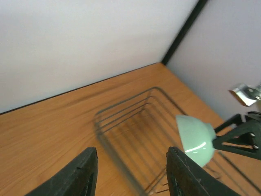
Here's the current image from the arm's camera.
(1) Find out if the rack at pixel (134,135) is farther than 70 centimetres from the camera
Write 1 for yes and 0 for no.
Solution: 0
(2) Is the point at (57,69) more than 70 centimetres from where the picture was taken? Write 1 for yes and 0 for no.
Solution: 0
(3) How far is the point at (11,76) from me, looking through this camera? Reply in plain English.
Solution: Approximately 35.6 centimetres.
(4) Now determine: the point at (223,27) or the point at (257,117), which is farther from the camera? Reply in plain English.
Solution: The point at (223,27) is deeper.
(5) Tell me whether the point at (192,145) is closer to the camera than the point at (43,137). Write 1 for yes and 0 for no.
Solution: 1
